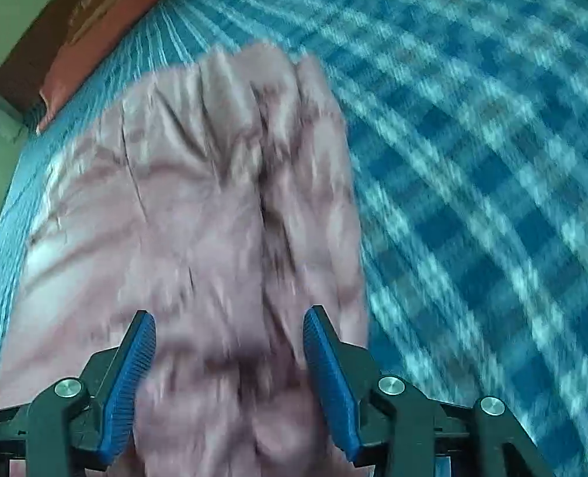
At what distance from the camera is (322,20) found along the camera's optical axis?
307mm

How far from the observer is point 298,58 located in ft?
0.98

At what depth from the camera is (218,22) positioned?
0.49 m

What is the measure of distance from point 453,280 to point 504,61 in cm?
14.0

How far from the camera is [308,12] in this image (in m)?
0.33

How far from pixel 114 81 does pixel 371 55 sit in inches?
29.09

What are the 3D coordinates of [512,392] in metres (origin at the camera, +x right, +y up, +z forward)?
(0.086, -0.058, 0.111)

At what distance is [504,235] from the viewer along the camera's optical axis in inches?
5.52

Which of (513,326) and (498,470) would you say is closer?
(498,470)

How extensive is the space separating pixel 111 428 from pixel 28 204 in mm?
899

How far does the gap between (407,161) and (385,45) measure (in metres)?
0.12

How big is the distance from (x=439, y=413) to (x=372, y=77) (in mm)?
219

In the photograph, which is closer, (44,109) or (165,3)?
(165,3)

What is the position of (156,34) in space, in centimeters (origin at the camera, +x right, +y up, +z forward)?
(-31.8, 50.4, 73.2)

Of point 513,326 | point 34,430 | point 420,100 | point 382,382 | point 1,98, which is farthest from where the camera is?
point 1,98

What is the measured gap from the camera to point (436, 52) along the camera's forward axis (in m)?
0.21

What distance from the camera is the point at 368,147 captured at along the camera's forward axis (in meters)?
0.21

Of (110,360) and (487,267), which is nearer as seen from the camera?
(110,360)

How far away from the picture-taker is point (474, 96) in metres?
0.18

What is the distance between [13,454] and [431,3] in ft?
1.14

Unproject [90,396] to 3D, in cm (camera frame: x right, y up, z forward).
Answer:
(-4.6, -3.8, 6.9)

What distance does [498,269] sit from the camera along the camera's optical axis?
0.447ft

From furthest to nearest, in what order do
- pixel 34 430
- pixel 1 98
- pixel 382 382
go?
pixel 1 98 > pixel 382 382 > pixel 34 430
